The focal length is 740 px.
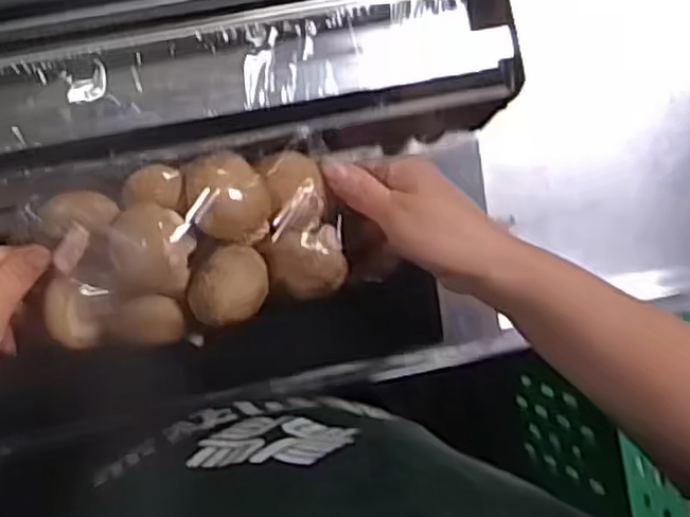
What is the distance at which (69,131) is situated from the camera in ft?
1.232

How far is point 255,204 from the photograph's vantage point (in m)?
0.400

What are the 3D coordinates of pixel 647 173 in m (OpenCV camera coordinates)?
(0.242, -0.074, 0.693)

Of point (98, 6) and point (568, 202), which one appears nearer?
point (98, 6)

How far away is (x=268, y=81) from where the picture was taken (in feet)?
1.332

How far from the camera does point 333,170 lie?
1.435 ft

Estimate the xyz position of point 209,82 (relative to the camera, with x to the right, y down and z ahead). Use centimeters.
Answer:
(-7.5, -9.7, 39.7)

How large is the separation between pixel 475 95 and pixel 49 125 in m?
0.244

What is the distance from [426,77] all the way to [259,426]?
0.217 meters

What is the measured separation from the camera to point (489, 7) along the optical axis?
0.453 meters

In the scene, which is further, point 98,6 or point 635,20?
point 635,20

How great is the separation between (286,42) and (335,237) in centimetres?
11.6

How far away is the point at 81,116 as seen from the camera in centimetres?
37.5

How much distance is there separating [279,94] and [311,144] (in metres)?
0.038

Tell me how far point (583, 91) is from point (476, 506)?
1.488ft

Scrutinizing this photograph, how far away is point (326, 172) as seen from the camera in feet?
1.433

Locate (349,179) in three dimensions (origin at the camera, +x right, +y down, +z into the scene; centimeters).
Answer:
(0.0, -4.6, 43.6)

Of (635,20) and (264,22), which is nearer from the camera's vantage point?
(264,22)

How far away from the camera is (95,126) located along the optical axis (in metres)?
0.378

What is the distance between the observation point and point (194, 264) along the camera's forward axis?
1.333 feet

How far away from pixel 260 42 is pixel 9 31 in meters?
0.140
